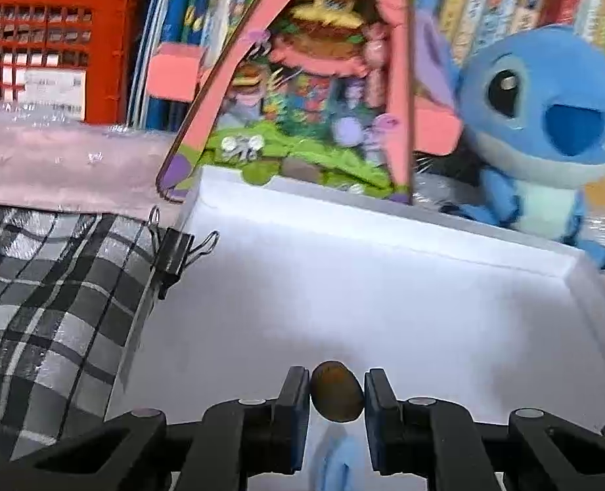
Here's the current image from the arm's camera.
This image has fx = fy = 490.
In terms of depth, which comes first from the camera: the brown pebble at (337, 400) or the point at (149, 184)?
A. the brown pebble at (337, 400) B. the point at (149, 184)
A. the brown pebble at (337, 400)

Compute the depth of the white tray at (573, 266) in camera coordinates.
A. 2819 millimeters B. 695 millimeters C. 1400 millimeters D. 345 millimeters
D. 345 millimeters

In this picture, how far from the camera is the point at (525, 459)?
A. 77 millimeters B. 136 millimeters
A. 77 millimeters

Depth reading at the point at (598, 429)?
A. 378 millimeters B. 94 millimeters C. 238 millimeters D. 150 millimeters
C. 238 millimeters

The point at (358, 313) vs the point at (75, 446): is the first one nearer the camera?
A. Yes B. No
B. No

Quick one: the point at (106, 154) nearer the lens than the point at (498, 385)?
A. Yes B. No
B. No

